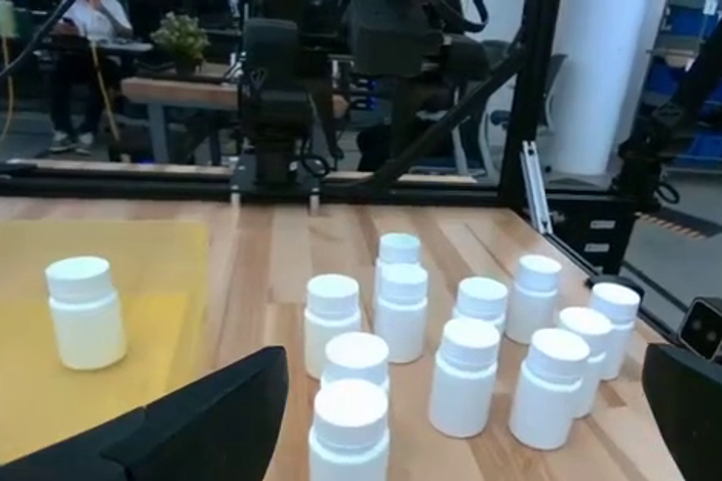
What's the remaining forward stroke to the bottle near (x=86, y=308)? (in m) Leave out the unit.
0.197
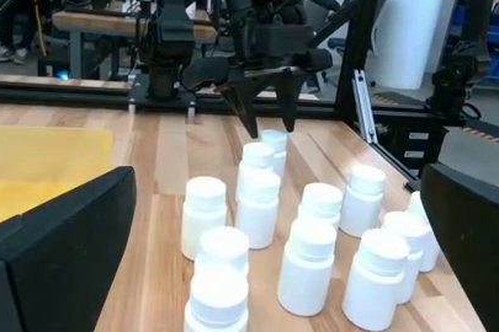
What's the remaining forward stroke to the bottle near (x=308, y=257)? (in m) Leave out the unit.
0.152
